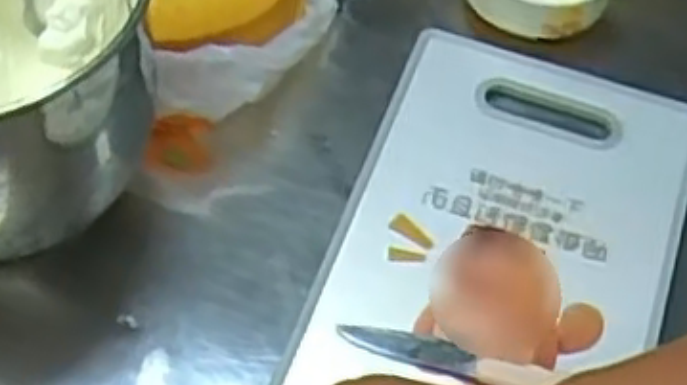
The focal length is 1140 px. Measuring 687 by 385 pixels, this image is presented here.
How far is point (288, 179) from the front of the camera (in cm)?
83.3

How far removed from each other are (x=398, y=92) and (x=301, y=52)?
0.080m

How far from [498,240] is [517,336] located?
0.074 meters

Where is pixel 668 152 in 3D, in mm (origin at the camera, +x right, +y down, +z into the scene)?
(240, -30, 859)

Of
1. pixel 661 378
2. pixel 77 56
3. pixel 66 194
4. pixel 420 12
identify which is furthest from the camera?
pixel 420 12

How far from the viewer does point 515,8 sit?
0.879m

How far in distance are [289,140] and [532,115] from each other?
18.5cm

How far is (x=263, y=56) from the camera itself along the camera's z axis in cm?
81.2

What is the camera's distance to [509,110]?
0.877 m

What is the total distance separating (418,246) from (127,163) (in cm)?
21.0

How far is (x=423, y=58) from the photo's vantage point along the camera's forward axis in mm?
886

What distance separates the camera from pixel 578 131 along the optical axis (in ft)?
2.857

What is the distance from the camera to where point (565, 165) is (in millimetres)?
847

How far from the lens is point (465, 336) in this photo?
751 millimetres

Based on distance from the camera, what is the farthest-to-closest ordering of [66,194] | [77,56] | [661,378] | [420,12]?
[420,12] > [77,56] > [66,194] > [661,378]

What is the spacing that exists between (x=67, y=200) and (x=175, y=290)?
0.407 ft

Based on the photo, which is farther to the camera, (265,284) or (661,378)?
(265,284)

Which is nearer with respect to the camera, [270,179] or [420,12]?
[270,179]

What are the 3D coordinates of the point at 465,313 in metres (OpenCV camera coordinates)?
(0.081, 0.080, 0.759)

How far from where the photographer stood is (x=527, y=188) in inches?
32.77

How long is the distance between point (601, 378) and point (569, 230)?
44.6 centimetres

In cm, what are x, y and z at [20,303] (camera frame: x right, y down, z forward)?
(-22.7, 7.8, 79.4)

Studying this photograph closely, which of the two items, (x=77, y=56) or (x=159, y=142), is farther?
(x=159, y=142)
